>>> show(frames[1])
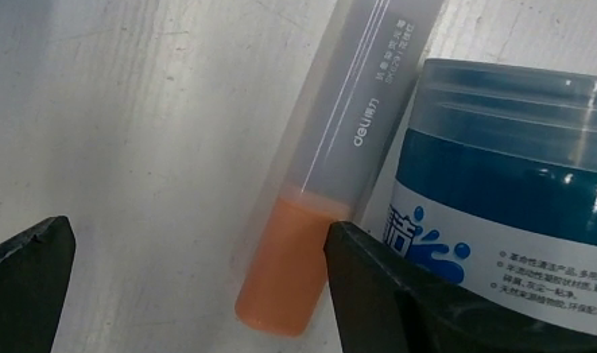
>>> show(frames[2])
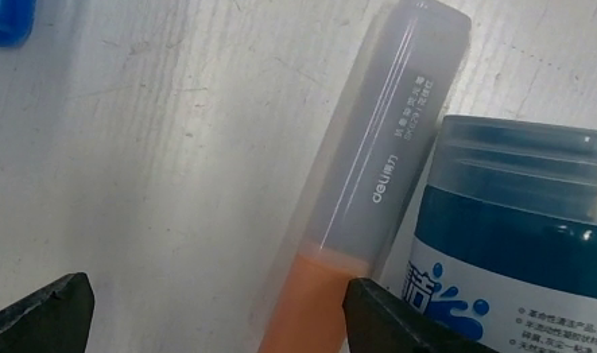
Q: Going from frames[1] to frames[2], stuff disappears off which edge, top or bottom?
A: bottom
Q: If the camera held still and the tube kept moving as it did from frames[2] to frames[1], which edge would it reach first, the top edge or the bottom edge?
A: the top edge
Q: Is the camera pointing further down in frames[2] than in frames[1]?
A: no
